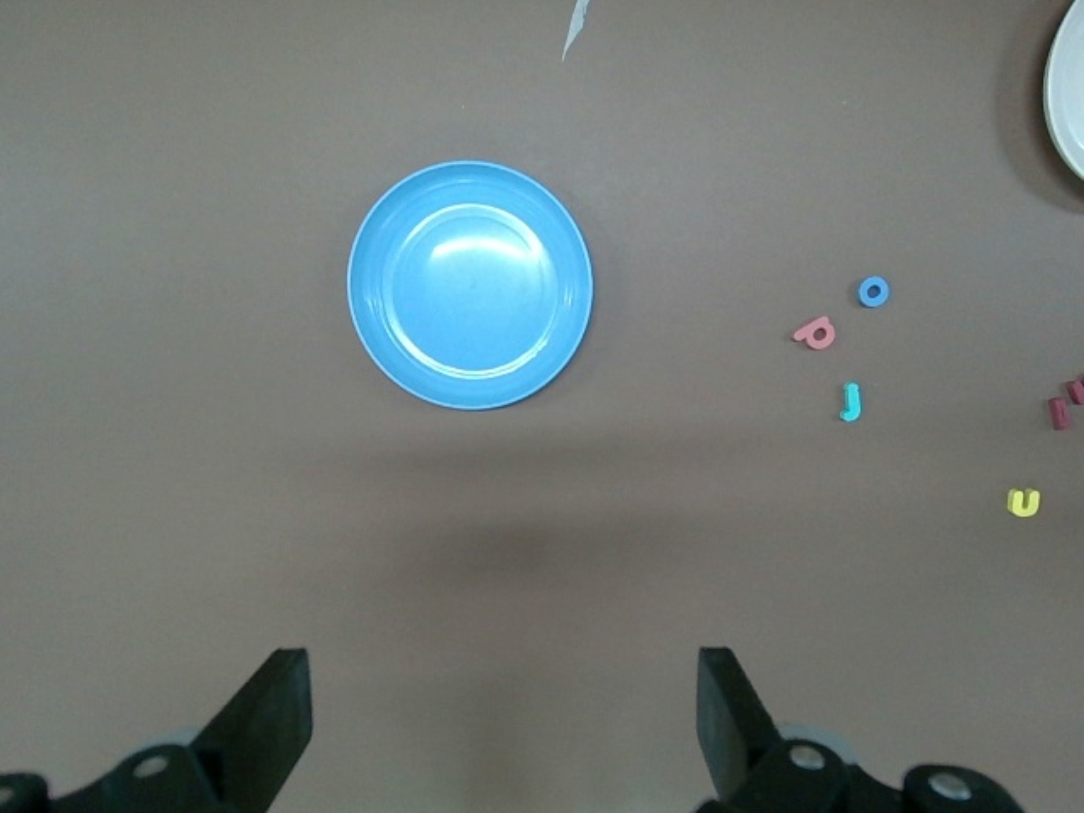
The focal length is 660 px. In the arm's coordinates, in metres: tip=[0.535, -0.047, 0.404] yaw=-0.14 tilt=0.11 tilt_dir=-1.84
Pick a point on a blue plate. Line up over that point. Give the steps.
Blue plate: pixel (468, 271)
Going straight down, the gripper lands at: (542, 390)
Error right in the image ≈ -0.060 m
Error up in the image ≈ 0.102 m
Image right, in the arm's axes = (cos(yaw), sin(yaw)) = (cos(-0.14), sin(-0.14)) = (0.990, -0.140)
Image up, in the arm's axes = (-sin(yaw), cos(yaw)) = (0.140, 0.990)
Move = error right × image right + error up × image up = -0.060 × (0.990, -0.140) + 0.102 × (0.140, 0.990) = (-0.045, 0.109) m
Goal = tip + move = (0.535, -0.047) + (-0.045, 0.109) = (0.490, 0.062) m
Length of the move = √((-0.045)² + 0.109²) = 0.118 m
Lined up before moving (within 0.02 m)? 0.118 ≥ 0.02, so no
